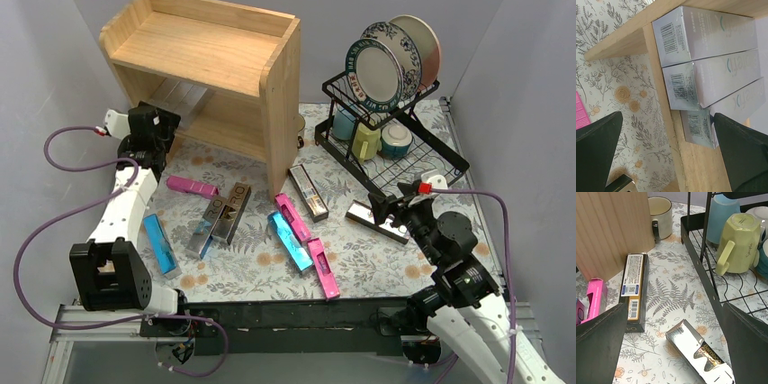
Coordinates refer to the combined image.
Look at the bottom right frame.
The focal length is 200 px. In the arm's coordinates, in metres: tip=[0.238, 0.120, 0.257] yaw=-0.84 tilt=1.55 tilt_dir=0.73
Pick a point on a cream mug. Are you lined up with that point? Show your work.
Cream mug: at (659, 216)
Where the gripper would land, going straight down: (681, 382)
Offset right in the image ≈ -0.049 m
Offset up in the image ≈ 0.356 m
Image right, in the arm's axes = (cos(yaw), sin(yaw)) = (cos(-0.84), sin(-0.84)) = (0.667, -0.745)
Image up, in the arm's axes = (-sin(yaw), cos(yaw)) = (0.745, 0.667)
Move = offset right × image right + offset up × image up = -0.049 × (0.667, -0.745) + 0.356 × (0.745, 0.667) = (0.233, 0.274) m
Target = tip + move = (0.238, 0.120) + (0.233, 0.274) = (0.471, 0.394) m
Distance to move = √(0.233² + 0.274²) = 0.360 m
Lined up (within 0.02 m)? 0.360 ≥ 0.02, so no
